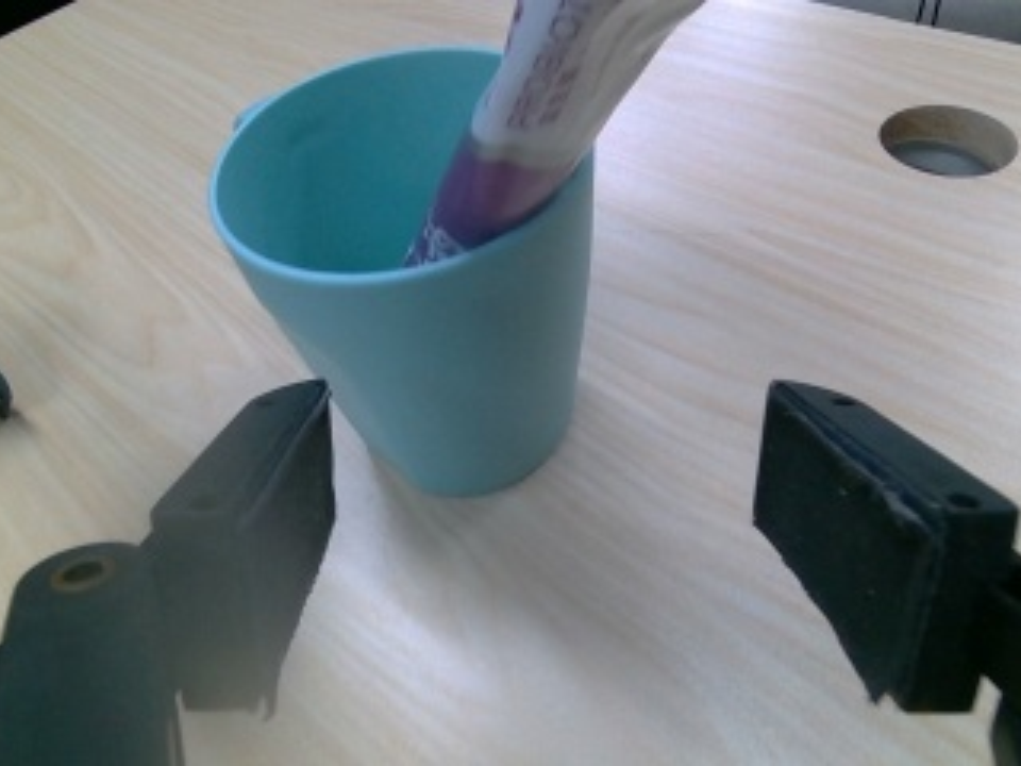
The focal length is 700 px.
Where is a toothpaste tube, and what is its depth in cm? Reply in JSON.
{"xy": [582, 49], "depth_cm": 10.4}
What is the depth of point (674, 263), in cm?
26.2
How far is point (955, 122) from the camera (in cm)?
30.3
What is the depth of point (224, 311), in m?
0.275
